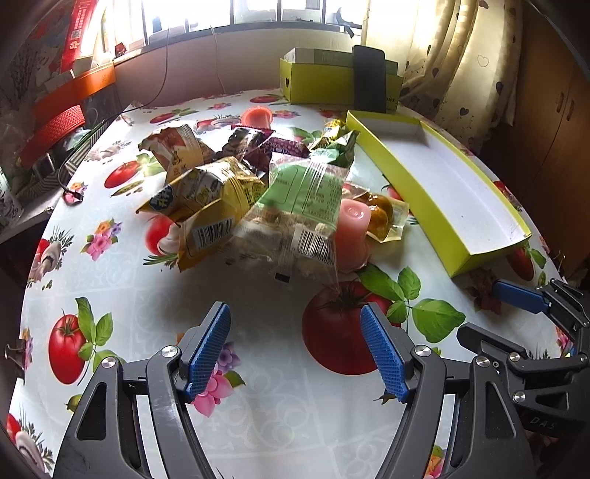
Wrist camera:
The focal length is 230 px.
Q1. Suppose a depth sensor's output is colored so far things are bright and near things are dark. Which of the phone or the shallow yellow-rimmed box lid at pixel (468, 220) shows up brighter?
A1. The phone.

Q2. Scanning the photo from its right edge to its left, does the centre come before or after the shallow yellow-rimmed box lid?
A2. After.

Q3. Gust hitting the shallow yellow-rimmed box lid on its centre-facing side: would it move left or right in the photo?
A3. Right.

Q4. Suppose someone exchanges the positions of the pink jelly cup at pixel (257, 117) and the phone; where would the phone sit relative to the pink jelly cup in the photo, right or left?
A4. Left.

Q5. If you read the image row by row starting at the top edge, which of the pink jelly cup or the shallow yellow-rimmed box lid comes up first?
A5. The pink jelly cup.

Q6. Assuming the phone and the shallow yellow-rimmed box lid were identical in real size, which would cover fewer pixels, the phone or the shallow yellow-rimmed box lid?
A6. The phone.

